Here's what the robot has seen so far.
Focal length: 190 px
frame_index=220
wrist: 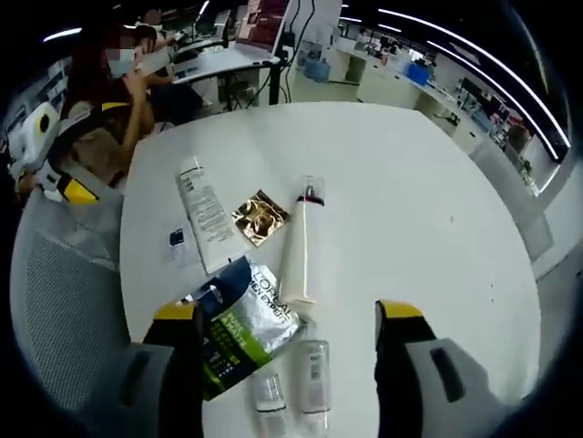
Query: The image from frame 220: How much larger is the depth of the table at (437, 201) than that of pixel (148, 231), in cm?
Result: 9.8 cm
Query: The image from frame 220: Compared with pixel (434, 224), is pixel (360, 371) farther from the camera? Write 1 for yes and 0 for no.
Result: 0
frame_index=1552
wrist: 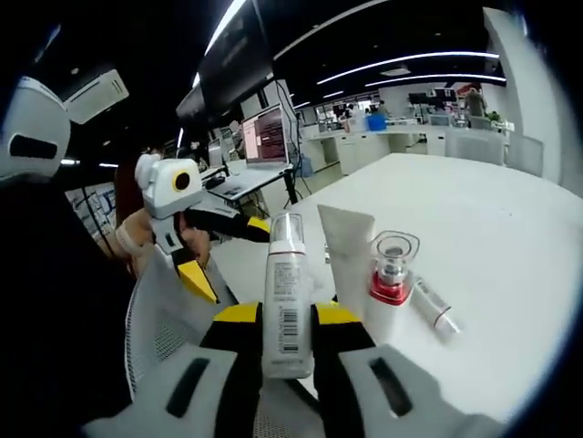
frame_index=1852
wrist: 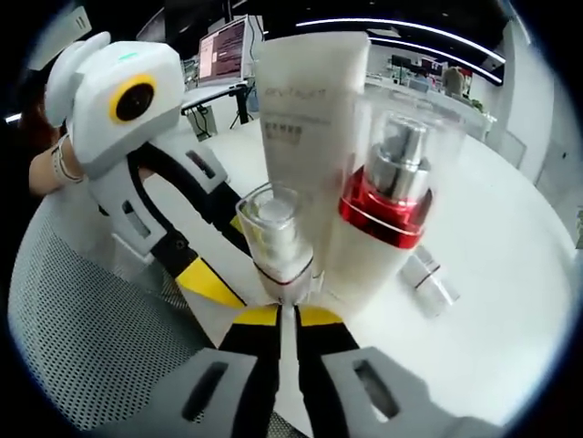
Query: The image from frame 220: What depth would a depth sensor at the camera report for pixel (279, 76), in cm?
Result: 52.6 cm
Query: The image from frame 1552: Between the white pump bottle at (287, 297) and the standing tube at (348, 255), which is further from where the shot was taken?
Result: the standing tube
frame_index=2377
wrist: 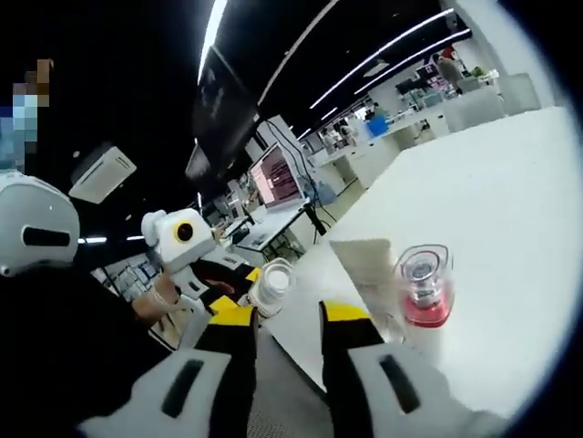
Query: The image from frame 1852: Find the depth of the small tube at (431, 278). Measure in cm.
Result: 13.8 cm
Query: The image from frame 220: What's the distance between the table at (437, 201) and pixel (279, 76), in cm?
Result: 60.9 cm
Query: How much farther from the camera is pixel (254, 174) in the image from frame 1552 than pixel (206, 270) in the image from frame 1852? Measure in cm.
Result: 63.0 cm
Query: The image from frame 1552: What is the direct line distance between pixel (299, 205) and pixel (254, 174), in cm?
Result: 22.0 cm
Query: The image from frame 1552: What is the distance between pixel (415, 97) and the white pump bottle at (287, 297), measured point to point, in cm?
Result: 554.9 cm
